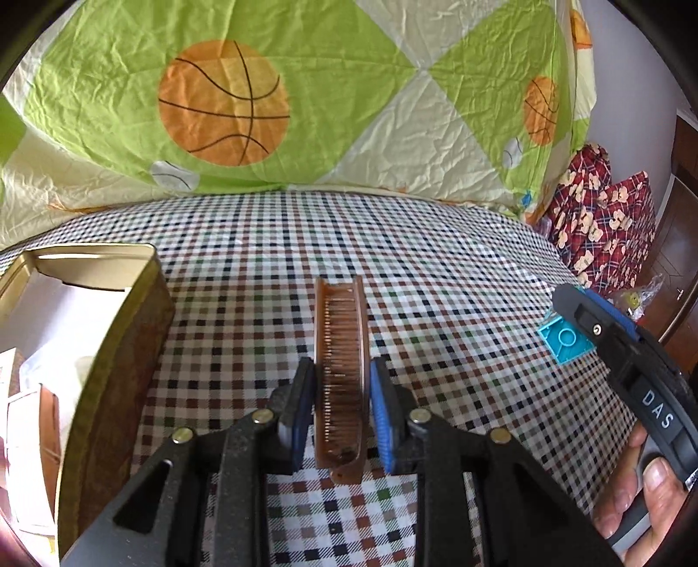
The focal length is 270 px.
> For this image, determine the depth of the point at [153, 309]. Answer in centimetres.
approx. 13.3 cm
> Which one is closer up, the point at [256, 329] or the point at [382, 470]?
the point at [382, 470]
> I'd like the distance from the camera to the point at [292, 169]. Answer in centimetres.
approx. 30.0 cm
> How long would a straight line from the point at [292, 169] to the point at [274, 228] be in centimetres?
approx. 9.4 cm
